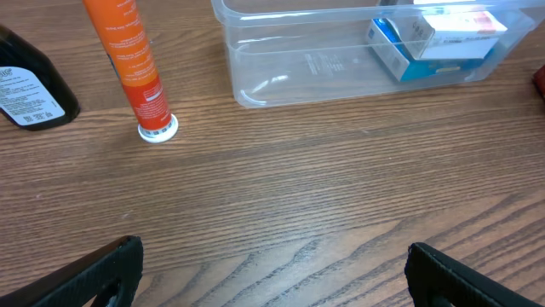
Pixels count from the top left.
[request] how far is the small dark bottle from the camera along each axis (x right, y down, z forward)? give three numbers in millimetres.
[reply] (-192, -43, 223)
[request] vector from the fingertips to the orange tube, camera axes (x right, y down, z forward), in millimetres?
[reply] (-89, -112, 60)
